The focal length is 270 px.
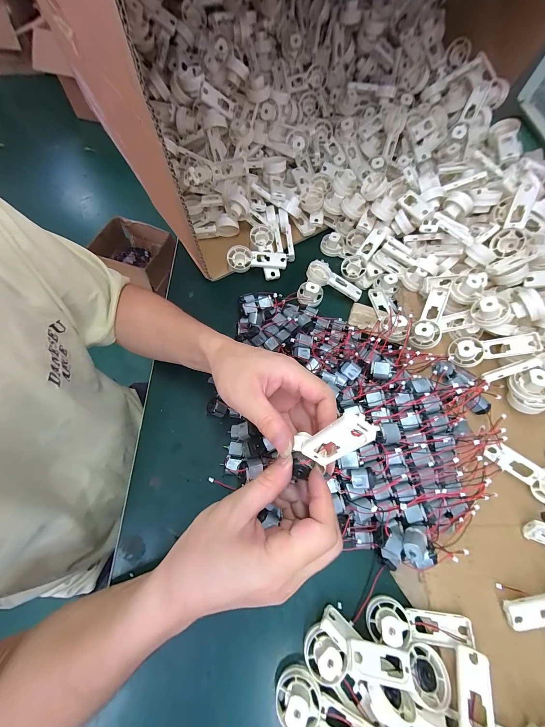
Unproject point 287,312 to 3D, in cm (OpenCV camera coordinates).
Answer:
(2.1, -7.2, 38.5)

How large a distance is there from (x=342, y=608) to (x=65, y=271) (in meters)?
0.451

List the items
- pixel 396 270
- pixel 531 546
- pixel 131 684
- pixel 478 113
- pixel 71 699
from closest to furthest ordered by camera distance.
pixel 71 699 < pixel 131 684 < pixel 531 546 < pixel 396 270 < pixel 478 113

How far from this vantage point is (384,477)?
27.6cm

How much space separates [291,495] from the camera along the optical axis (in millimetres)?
220

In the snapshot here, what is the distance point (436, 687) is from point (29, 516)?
383 mm

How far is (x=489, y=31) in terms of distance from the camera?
2.114 ft

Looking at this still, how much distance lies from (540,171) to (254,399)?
53.0 centimetres

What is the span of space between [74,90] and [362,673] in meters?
2.666

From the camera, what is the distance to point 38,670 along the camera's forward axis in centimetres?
20.2

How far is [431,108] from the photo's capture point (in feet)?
1.630

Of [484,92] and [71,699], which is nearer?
[71,699]

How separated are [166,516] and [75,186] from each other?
225.2cm

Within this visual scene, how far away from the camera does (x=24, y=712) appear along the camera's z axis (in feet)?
0.640

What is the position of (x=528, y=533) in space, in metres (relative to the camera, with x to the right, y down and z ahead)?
(0.275, 0.183, 0.292)

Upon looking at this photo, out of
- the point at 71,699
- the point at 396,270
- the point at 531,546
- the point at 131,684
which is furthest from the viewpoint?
the point at 396,270

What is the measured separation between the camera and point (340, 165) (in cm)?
48.9

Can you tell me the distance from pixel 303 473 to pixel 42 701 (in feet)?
0.807

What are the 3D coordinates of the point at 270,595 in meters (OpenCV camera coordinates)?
(-0.001, 0.144, 0.168)

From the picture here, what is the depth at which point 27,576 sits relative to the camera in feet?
1.012

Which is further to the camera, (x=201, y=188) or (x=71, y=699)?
(x=201, y=188)

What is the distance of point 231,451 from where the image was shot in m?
0.324

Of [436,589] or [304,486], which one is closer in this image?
[304,486]
